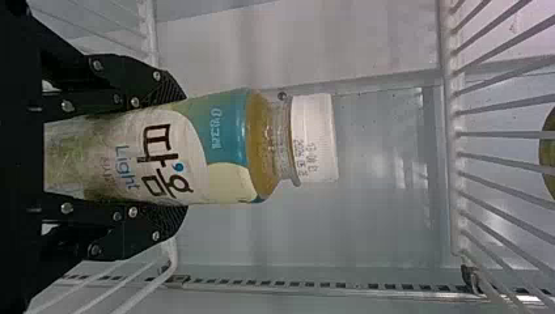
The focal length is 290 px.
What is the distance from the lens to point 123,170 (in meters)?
0.125

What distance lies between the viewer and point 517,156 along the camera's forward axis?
0.251m

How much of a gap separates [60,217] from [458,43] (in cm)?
28.4

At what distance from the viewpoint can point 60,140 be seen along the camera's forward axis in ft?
0.446

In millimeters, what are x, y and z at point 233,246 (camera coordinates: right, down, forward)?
(-52, 98, 304)

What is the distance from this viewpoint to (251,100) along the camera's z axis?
0.115 m

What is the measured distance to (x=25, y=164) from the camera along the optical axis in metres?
0.082

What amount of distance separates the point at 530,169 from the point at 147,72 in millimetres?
204

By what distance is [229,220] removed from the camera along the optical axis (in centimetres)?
30.4

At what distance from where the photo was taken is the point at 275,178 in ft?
0.406

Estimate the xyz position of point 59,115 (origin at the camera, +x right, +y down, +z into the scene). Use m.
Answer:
(-0.083, -0.015, 0.105)

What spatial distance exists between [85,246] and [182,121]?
6.2 cm

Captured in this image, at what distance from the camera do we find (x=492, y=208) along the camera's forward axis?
0.620 feet

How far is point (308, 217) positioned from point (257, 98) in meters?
0.195

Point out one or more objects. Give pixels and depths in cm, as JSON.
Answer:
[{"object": "white cap", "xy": [314, 139], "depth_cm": 11.1}]

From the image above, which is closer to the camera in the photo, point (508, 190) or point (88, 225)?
point (88, 225)

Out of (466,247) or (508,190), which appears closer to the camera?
(508,190)

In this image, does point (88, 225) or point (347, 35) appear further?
point (347, 35)
